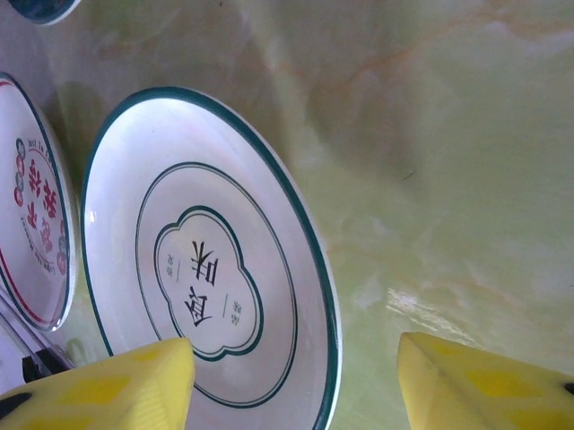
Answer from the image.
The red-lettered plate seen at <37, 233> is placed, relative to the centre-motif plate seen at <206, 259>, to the left in this shot.
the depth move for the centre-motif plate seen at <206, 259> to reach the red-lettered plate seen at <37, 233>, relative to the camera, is farther
